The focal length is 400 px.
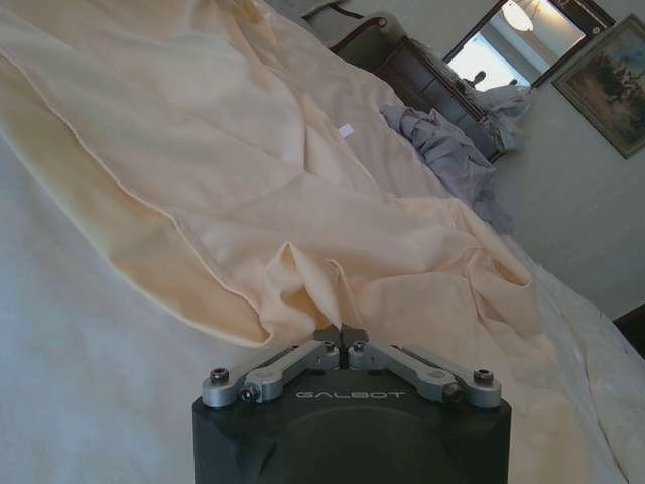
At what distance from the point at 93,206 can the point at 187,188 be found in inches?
2.73

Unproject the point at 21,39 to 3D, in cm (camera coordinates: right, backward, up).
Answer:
(-18.4, -24.5, 12.8)

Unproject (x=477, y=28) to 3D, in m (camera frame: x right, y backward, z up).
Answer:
(1.269, -3.114, 1.719)

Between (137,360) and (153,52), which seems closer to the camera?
(137,360)

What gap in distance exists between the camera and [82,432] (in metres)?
0.147

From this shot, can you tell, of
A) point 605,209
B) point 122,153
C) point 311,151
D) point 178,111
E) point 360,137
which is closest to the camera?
point 122,153

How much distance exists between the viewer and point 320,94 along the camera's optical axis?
68.2 cm

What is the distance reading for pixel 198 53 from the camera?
1.168ft

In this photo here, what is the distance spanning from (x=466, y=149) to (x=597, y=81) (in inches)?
98.14

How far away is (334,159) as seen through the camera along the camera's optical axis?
1.342 feet

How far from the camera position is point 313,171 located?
394mm

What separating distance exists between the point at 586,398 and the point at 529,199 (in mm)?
2985

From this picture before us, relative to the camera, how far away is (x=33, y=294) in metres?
0.164

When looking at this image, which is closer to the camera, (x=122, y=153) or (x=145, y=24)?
(x=122, y=153)

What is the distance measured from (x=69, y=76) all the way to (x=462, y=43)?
355.2cm

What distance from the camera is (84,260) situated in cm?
18.9

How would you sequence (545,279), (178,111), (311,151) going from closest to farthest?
(178,111)
(311,151)
(545,279)

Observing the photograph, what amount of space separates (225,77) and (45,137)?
184mm

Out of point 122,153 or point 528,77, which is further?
point 528,77

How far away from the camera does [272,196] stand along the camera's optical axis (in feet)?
1.075

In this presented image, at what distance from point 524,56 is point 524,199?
110.1cm

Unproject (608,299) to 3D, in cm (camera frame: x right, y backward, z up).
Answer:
(230.3, -310.3, -43.7)

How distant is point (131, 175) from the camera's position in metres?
0.239
